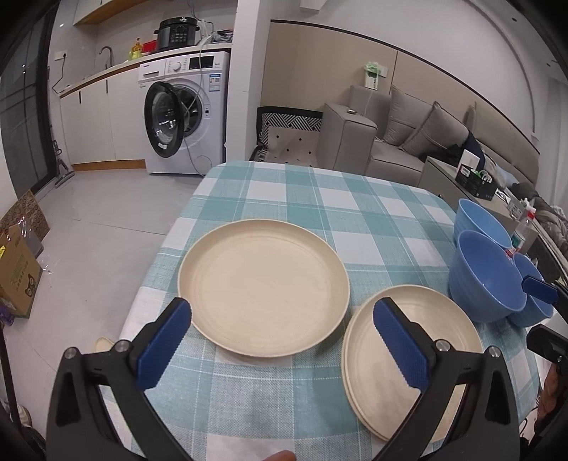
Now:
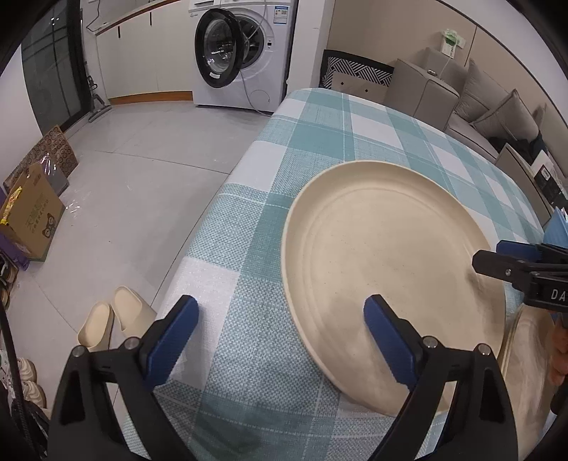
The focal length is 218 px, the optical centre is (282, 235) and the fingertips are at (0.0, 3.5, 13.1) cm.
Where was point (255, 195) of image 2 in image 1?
[175, 252]
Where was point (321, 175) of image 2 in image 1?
[203, 237]
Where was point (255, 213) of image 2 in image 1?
[175, 262]
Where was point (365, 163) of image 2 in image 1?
[235, 224]
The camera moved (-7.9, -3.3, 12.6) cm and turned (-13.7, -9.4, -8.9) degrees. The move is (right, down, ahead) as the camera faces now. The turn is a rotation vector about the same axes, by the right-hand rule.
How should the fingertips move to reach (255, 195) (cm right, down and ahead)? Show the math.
Match in image 1: (175, 252)
Lens distortion: too large to triangulate
Estimated depth ≈ 17.1 cm
Right of the camera = (x − centre x) × depth ÷ focal length = (255 − 282) × 17.1 ÷ 218 = -2.1 cm
Down from the camera = (y − centre y) × depth ÷ focal length = (195 − 235) × 17.1 ÷ 218 = -3.1 cm
Offset = (right, down, depth) − fingertips = (-2.1, -3.1, 17.1) − (0.0, 3.5, 13.1) = (-2.1, -6.6, 4.0) cm
Would the fingertips close on that exact spot? no
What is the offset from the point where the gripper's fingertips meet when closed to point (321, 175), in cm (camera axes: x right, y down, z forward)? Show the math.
Match in image 1: (203, 237)
Lens distortion: too large to triangulate
Estimated depth ≈ 15.0 cm
Right of the camera ≈ 2.8 cm
Down from the camera ≈ -4.3 cm
Offset = (right, down, depth) − fingertips = (2.8, -4.3, 15.0) − (0.0, 3.5, 13.1) = (2.8, -7.8, 1.9) cm
Would the fingertips close on that exact spot? no
